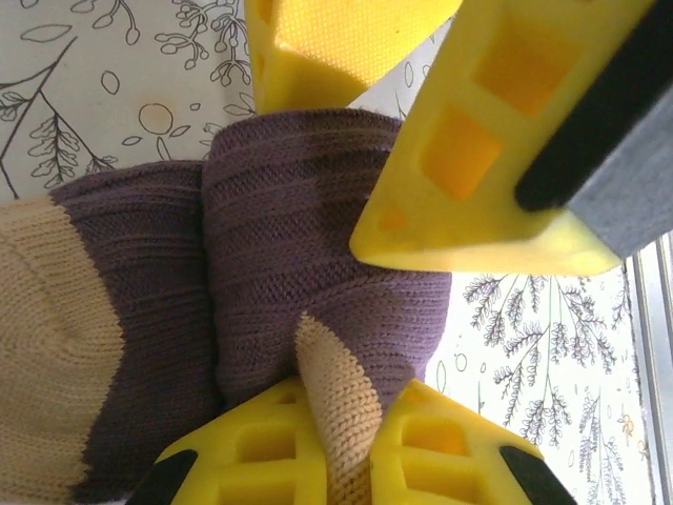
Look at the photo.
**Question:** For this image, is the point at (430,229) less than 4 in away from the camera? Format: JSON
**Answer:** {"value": true}

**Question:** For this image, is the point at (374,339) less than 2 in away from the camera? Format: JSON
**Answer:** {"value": false}

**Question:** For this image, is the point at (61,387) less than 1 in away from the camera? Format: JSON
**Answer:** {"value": false}

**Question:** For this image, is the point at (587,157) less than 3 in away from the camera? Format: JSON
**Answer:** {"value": true}

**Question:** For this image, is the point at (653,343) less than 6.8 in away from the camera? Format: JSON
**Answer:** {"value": false}

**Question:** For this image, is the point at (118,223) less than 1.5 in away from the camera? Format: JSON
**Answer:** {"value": false}

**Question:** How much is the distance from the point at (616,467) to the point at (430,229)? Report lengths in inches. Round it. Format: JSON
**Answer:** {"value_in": 8}

